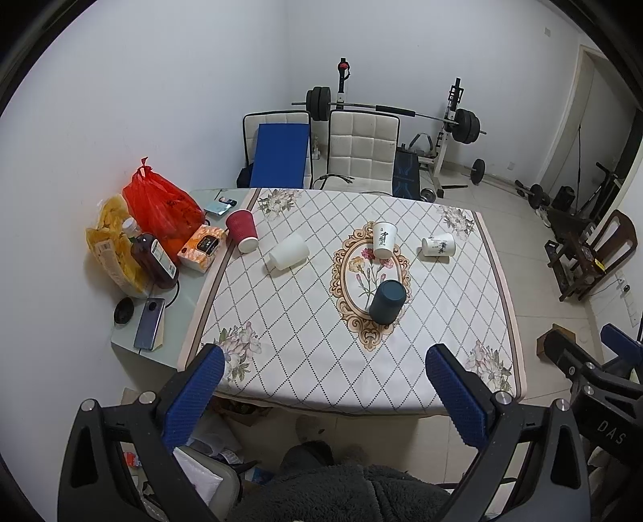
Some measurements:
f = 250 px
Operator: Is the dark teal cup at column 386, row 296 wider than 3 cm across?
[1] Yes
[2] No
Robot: 1
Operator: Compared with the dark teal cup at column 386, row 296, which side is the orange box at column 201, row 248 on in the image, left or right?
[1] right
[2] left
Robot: 2
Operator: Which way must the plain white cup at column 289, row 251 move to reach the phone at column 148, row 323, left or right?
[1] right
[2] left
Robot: 2
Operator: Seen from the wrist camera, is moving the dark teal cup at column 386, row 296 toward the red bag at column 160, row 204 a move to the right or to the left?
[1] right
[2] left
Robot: 2
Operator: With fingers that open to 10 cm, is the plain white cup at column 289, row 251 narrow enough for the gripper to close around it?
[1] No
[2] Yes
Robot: 2
